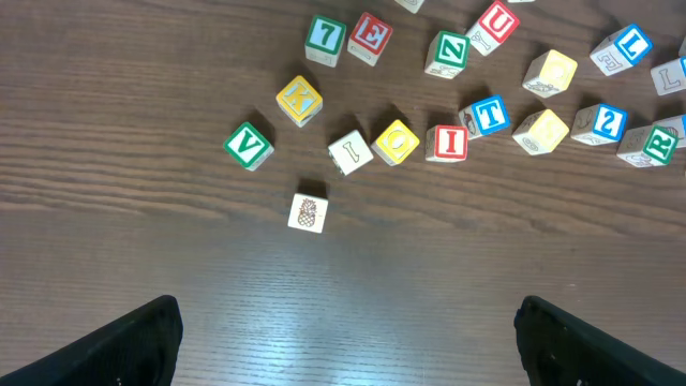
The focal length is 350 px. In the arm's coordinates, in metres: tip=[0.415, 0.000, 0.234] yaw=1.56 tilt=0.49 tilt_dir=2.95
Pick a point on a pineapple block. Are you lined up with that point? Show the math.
Pineapple block: pixel (308, 212)
Where the gripper would land: (319, 235)
Offset right in the image ≈ -0.011 m
Offset up in the image ≈ 0.023 m
Image right, in the arm's axes = (cos(yaw), sin(yaw)) = (cos(1.56), sin(1.56)) = (0.011, 1.000)
Image up, in the arm's axes = (-sin(yaw), cos(yaw)) = (-1.000, 0.011)
Move = offset right · image right + offset up · image up = -0.011 · (0.011, 1.000) + 0.023 · (-1.000, 0.011) = (-0.023, -0.011) m
Goal = tip + move = (0.415, 0.000) + (-0.023, -0.011) = (0.392, -0.011) m
Distance to move = √((-0.023)² + (-0.011)²) = 0.025 m
Lined up (within 0.02 m)? 0.025 ≥ 0.02, so no
